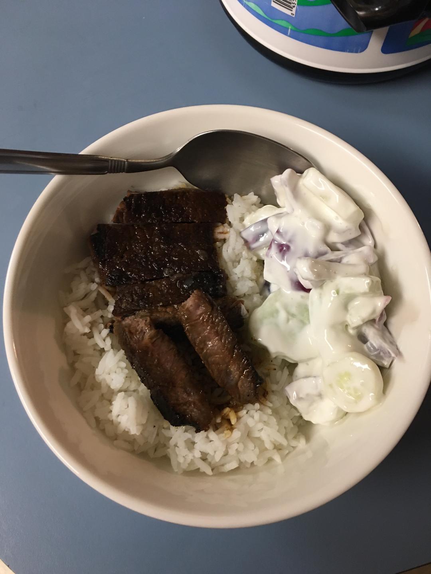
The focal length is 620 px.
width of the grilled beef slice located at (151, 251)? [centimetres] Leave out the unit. 2.3
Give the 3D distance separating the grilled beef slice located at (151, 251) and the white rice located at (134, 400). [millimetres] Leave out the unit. 63
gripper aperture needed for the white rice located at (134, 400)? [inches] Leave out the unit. 4.3
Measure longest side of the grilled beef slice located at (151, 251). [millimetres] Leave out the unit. 51
